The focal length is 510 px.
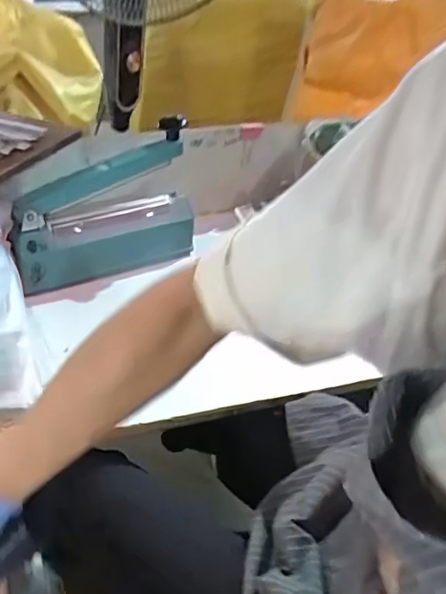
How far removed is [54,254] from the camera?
0.747 m

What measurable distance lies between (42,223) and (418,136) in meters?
0.583

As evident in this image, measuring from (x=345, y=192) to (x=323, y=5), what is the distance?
101.0 centimetres

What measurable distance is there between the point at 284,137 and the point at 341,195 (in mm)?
823

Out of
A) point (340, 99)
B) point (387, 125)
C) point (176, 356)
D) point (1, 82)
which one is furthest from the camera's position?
point (1, 82)

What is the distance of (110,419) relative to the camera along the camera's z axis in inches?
13.34

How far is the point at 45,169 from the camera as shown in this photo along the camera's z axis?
88.7cm

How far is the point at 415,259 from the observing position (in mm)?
258

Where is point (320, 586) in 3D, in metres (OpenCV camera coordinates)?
(0.081, 0.234, 0.390)

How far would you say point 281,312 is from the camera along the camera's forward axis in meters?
0.309

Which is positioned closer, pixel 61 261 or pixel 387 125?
pixel 387 125

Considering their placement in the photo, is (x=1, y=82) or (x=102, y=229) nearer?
(x=102, y=229)

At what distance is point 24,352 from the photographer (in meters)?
0.529

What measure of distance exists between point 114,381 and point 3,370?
0.833ft

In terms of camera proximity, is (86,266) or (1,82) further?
(1,82)

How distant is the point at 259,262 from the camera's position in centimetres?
31.0

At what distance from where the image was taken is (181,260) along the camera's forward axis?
2.952 ft

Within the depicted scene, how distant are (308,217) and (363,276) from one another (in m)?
0.041

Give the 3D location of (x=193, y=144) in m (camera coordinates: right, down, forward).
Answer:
(-0.064, -0.236, 0.954)

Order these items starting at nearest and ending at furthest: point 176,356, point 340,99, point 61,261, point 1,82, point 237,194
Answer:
point 176,356 → point 61,261 → point 237,194 → point 340,99 → point 1,82

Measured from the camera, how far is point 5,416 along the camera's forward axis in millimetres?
525

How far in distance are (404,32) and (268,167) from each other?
0.333 meters

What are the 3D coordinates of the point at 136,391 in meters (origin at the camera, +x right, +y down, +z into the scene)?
(-0.060, 0.065, 0.345)
